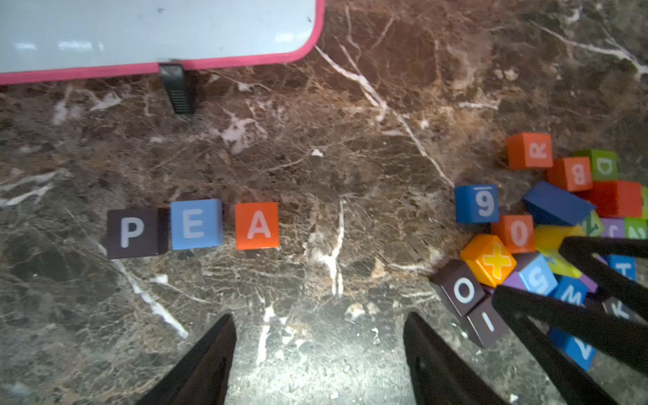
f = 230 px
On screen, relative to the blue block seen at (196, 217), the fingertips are lower.
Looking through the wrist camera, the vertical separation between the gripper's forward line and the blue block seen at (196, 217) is 0.8 centimetres up.
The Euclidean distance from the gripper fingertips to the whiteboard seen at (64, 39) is 20.0 centimetres.
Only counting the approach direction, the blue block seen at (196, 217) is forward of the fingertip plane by 6.8 centimetres.
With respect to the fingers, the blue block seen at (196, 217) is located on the left.
